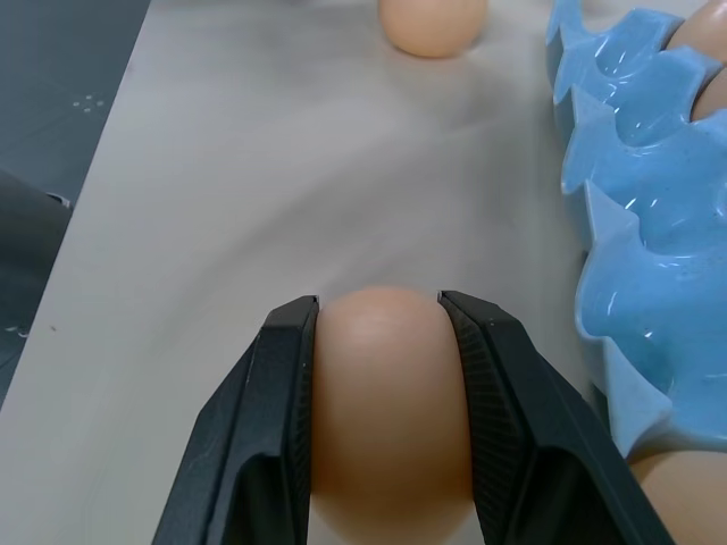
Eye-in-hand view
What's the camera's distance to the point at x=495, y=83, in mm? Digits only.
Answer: 202
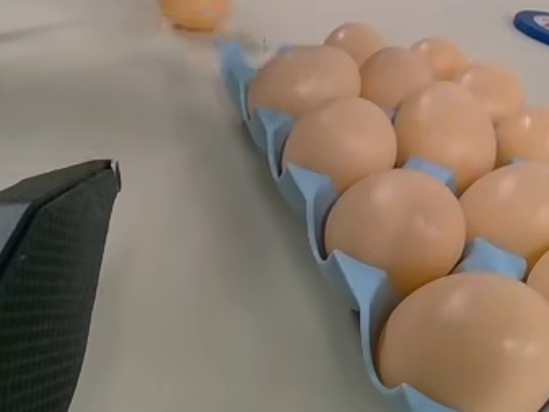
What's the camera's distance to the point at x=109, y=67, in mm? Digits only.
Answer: 348
